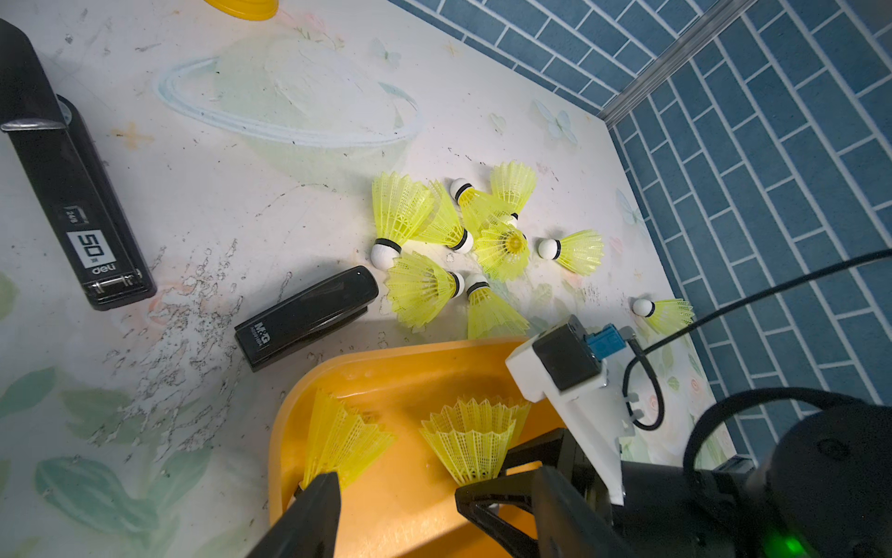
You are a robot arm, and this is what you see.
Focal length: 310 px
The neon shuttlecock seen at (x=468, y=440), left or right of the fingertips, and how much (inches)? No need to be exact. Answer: Right: 1 in
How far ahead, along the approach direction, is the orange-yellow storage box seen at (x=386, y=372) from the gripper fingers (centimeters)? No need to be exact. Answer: 13 cm
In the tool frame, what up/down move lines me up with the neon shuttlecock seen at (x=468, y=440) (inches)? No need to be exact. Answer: Down: 4 in
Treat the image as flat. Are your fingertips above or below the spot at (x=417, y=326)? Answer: Below
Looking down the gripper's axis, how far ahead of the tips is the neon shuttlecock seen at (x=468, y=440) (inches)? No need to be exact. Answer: 4 in
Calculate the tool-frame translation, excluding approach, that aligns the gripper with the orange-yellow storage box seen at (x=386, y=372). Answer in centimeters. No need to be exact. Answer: Left: 4 cm, then down: 7 cm
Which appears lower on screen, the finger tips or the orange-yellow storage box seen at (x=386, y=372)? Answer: The finger tips
